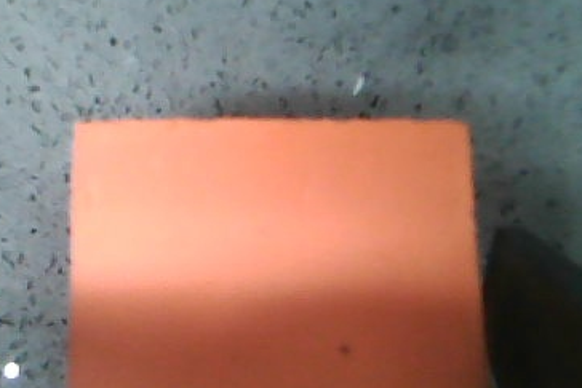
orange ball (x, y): Not in the image
